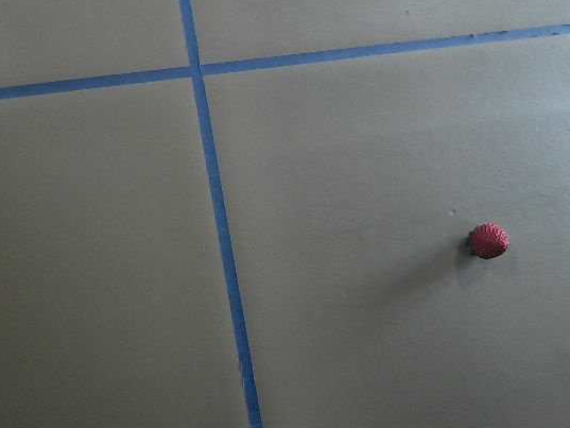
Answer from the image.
<question>How far is the surface at x=358, y=301 from me, looking through this camera?
A) 63.2 centimetres
B) 42.4 centimetres</question>
<answer>B</answer>
<question>Determine whether the surface at x=481, y=188 or the surface at x=10, y=283 is closer to the camera.
A) the surface at x=481, y=188
B) the surface at x=10, y=283</question>
<answer>B</answer>
<question>Now find how far the surface at x=10, y=283 is from the surface at x=278, y=337.
A) 32.9 centimetres
B) 21.6 centimetres</question>
<answer>B</answer>
<question>How far away from the viewer does the surface at x=278, y=337 sit?
A) 23.8 centimetres
B) 13.8 centimetres
C) 41.0 centimetres</question>
<answer>C</answer>
<question>What's the depth to the surface at x=237, y=87?
A) 23.6 centimetres
B) 42.8 centimetres</question>
<answer>B</answer>
<question>Depth of the surface at x=285, y=276 from the viewer?
A) 68.4 centimetres
B) 41.7 centimetres</question>
<answer>B</answer>
<question>What is the distance between the camera and the surface at x=4, y=140?
A) 56.9 centimetres
B) 39.2 centimetres</question>
<answer>B</answer>
